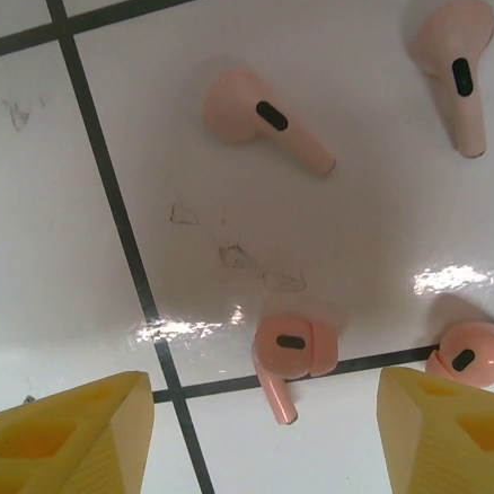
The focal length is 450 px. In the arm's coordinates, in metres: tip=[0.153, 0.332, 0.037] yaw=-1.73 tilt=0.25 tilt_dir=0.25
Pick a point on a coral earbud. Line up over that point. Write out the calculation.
Coral earbud: at (451, 40)
Going straight down, the gripper lands at: (271, 349)
Offset right in the image ~ 0.038 m
Offset up in the image ~ 0.071 m
Image right, in the arm's axes = (cos(yaw), sin(yaw)) = (cos(-1.73), sin(-1.73)) = (-0.159, -0.987)
Image up, in the arm's axes = (-sin(yaw), cos(yaw)) = (0.987, -0.159)
Move = offset right * image right + offset up * image up = 0.038 * (-0.159, -0.987) + 0.071 * (0.987, -0.159) = (0.064, -0.049) m
New position = tip + move = (0.153, 0.332) + (0.064, -0.049) = (0.217, 0.283) m
Distance to move = sqrt(0.064**2 + (-0.049)**2) = 0.081 m
Lined up to begin with (within 0.02 m)? 0.081 >= 0.02, so no
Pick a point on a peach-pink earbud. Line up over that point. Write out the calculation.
Peach-pink earbud: at (244, 109)
Going straight down, the gripper lands at: (271, 349)
Offset right in the image ~ -0.004 m
Offset up in the image ~ 0.058 m
Image right, in the arm's axes = (cos(yaw), sin(yaw)) = (cos(-1.73), sin(-1.73)) = (-0.159, -0.987)
Image up, in the arm's axes = (-sin(yaw), cos(yaw)) = (0.987, -0.159)
Move = offset right * image right + offset up * image up = -0.004 * (-0.159, -0.987) + 0.058 * (0.987, -0.159) = (0.058, -0.005) m
New position = tip + move = (0.153, 0.332) + (0.058, -0.005) = (0.211, 0.327) m
Distance to move = sqrt(0.058**2 + (-0.005)**2) = 0.058 m
Lined up to begin with (within 0.02 m)? 0.058 >= 0.02, so no
